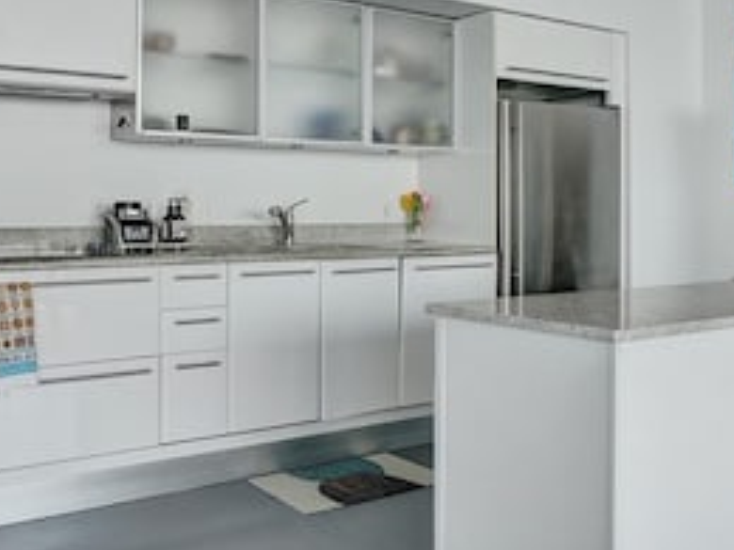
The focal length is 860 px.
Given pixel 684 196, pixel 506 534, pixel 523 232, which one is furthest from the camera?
pixel 684 196

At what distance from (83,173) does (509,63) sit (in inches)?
84.6

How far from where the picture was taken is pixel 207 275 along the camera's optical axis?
344cm

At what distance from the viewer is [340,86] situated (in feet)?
13.6

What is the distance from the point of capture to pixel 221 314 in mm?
3485

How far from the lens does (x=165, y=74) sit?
3656mm

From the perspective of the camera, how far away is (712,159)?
17.0ft

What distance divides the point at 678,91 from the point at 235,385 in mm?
3256

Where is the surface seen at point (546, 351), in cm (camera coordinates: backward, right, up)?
(-205, 42, -17)

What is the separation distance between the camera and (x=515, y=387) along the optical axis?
215cm

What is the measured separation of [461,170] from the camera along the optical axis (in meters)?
4.51

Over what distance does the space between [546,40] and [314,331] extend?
201 centimetres

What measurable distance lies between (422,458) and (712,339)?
2.17 metres

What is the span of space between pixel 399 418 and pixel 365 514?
2.66 feet

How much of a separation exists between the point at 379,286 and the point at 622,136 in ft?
6.12

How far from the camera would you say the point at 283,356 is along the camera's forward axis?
3.65 m

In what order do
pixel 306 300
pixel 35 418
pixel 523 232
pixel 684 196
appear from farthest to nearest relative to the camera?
1. pixel 684 196
2. pixel 523 232
3. pixel 306 300
4. pixel 35 418

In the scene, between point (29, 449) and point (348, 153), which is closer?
point (29, 449)

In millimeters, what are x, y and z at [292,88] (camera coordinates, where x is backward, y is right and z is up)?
(-4011, -357, 896)

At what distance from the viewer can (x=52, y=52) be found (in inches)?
129

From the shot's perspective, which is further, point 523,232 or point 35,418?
point 523,232

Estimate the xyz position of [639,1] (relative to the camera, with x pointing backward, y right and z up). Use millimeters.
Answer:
(-4822, 1572, 1590)

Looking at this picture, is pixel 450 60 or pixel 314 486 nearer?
pixel 314 486
